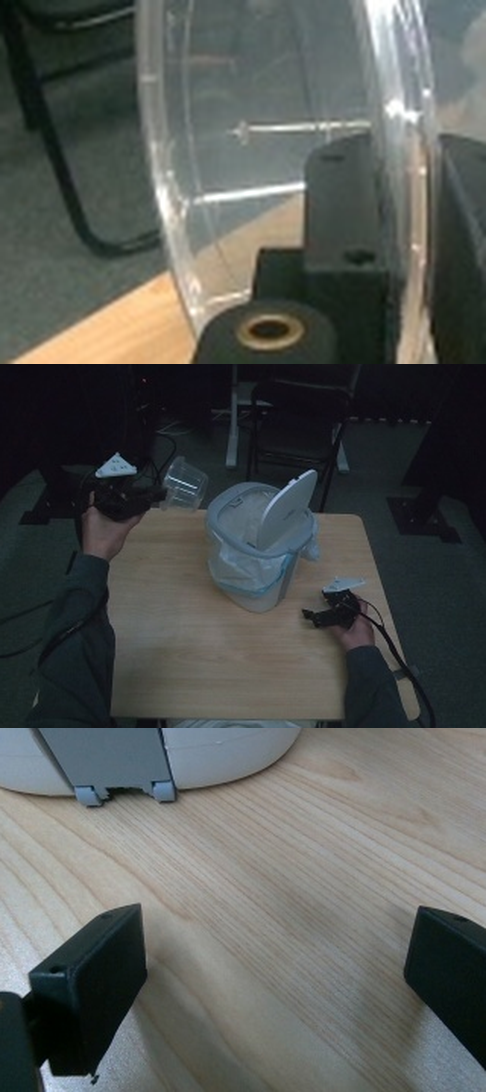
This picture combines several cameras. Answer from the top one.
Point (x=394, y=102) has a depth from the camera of 97 millimetres.
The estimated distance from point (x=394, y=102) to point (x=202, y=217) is 115 millimetres.
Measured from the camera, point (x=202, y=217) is 207 millimetres away.
